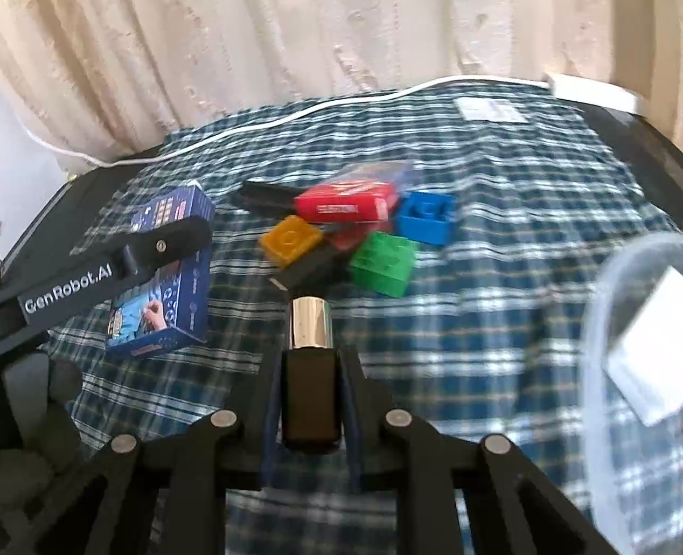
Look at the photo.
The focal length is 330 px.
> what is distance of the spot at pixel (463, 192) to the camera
24.3 cm
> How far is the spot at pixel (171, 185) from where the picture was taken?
37.0 cm
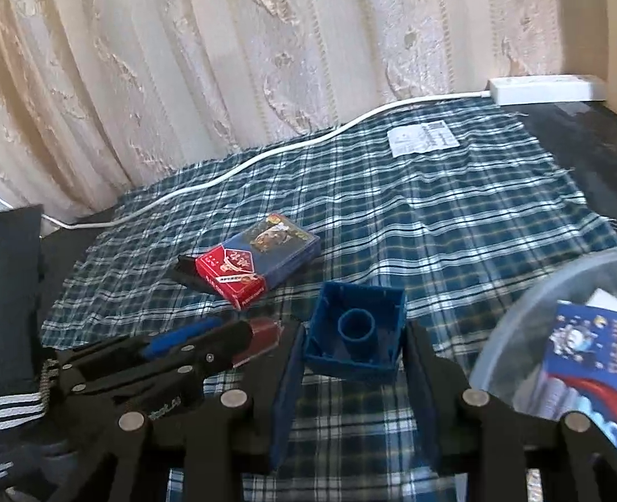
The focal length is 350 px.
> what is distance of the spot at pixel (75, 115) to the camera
43.8 cm
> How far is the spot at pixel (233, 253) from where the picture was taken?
28.4 cm
